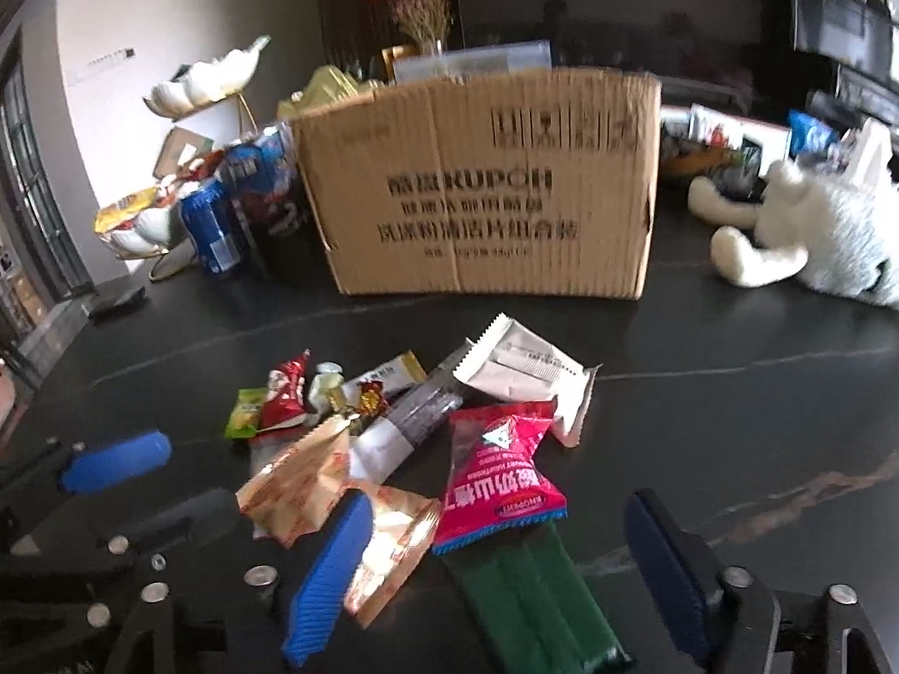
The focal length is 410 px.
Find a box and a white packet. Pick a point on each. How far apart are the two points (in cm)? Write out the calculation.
Box: pixel (509, 181), depth ≈ 21.6 cm
White packet: pixel (509, 363), depth ≈ 20.6 cm
Difference in the image plane ≈ 10.7 cm
Depth difference = 21.6 - 20.6 = 1.0 cm
Distance = √(difference in the image plane² + depth difference²) = √(10.7² + 1.0²) = 10.7 cm
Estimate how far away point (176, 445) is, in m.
0.22
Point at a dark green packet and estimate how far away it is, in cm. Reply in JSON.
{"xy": [538, 615], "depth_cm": 13.8}
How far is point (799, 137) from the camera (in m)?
0.35
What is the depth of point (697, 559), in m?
0.07
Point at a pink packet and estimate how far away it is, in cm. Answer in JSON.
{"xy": [494, 491], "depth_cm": 15.9}
